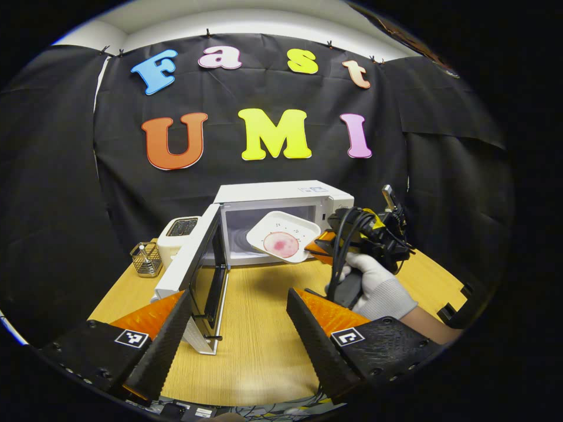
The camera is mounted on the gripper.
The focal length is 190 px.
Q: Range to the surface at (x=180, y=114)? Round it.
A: It's roughly 0.69 meters from the lens.
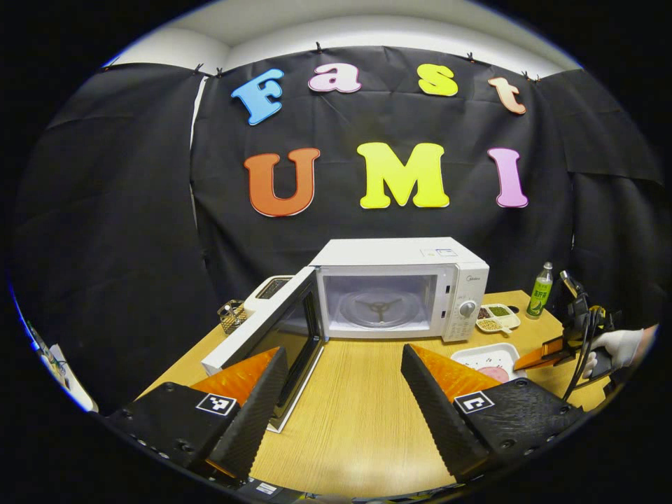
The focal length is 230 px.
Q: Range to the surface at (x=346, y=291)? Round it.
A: It's roughly 0.72 meters from the lens.
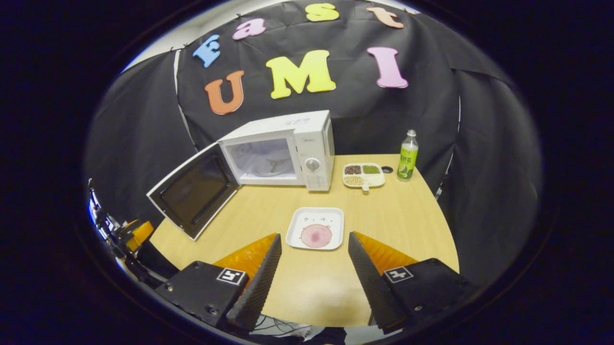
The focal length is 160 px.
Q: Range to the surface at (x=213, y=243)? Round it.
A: It's roughly 0.39 meters from the lens.
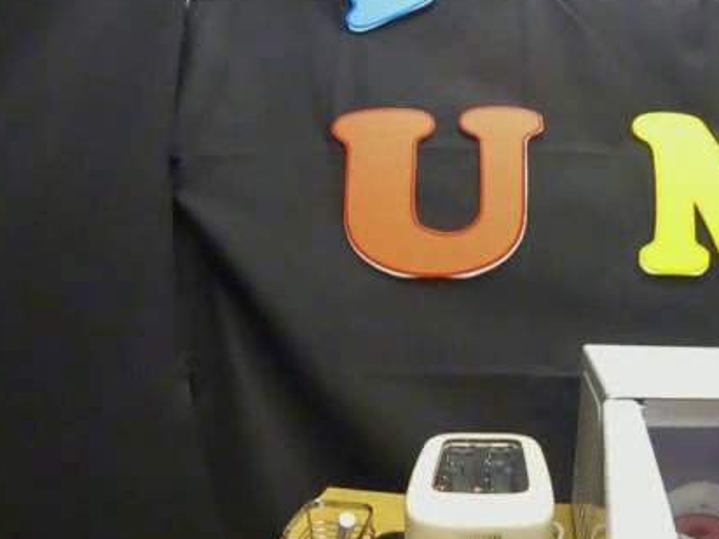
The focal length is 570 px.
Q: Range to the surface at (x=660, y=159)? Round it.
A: It's roughly 0.79 meters from the lens.
